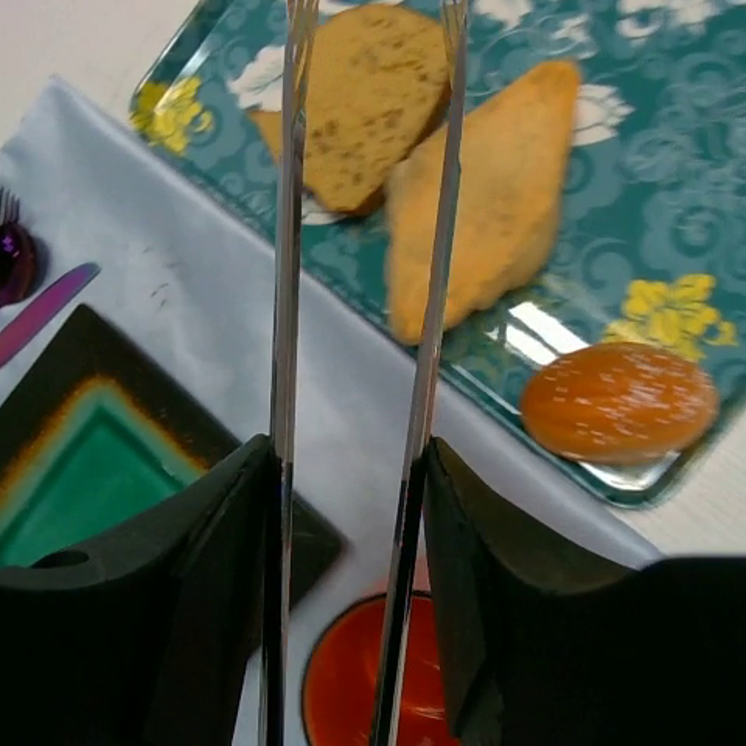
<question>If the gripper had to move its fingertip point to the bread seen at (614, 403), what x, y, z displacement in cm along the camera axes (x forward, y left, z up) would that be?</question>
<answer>10.9, -10.8, 0.8</answer>
